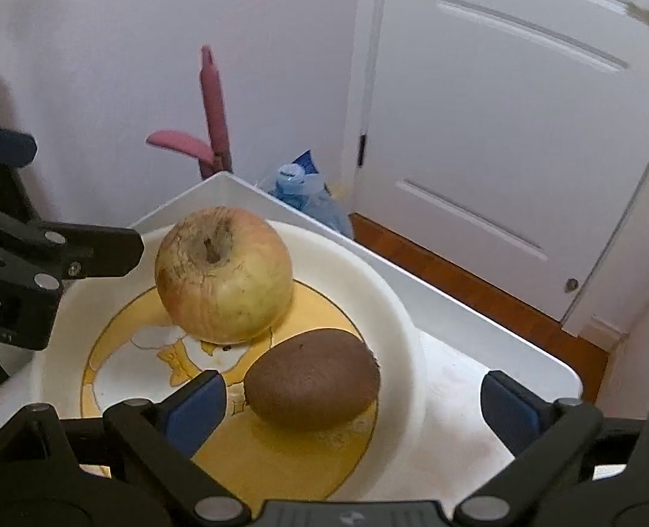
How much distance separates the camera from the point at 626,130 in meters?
0.817

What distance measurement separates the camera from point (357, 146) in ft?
4.395

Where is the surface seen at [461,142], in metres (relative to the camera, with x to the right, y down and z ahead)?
(0.354, -0.319, 1.123)

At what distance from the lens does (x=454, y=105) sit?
107.6 cm

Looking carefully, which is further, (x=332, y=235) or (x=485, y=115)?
(x=485, y=115)

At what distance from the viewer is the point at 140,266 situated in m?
0.259

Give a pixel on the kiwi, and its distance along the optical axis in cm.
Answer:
(312,380), 19.9 cm

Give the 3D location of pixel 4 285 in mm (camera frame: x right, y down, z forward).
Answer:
(-75, 5, 87)

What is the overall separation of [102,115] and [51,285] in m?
0.704

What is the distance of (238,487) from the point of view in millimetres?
192

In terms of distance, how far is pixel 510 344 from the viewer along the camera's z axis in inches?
9.02

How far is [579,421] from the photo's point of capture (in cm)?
7.8

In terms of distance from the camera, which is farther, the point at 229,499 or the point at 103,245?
the point at 103,245

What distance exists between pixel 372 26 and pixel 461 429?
1104mm

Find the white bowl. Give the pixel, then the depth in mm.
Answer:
(405, 322), 232 mm

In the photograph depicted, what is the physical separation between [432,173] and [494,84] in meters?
0.333

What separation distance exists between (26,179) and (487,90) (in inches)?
39.10

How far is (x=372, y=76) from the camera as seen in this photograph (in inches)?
46.25

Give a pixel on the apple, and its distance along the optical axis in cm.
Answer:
(224, 274), 21.0 cm

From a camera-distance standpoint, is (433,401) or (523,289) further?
(523,289)

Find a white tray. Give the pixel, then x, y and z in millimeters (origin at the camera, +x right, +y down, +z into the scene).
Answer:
(527, 346), at (108, 44, 223)
